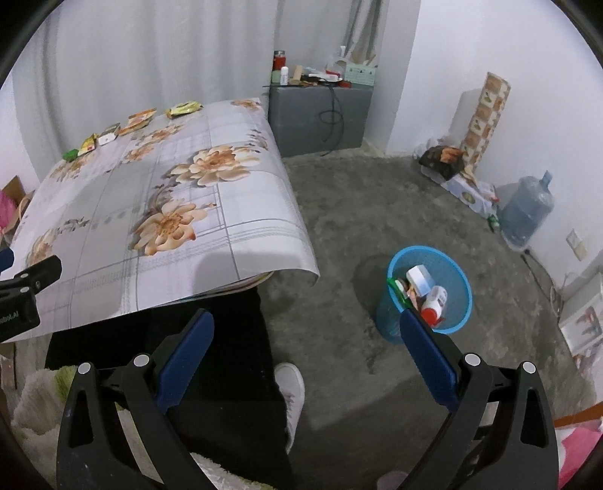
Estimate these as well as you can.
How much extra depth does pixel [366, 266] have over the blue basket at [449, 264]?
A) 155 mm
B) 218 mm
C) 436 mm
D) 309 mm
B)
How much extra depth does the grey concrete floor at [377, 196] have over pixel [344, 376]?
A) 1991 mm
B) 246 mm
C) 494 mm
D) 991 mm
C)
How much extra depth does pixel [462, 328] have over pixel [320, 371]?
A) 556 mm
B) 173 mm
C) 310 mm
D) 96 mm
D)
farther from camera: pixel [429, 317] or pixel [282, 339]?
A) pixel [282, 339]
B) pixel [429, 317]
A)
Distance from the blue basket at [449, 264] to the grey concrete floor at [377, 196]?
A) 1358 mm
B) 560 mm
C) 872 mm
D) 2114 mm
B)
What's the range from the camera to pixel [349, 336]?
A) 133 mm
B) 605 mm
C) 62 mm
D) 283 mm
B)
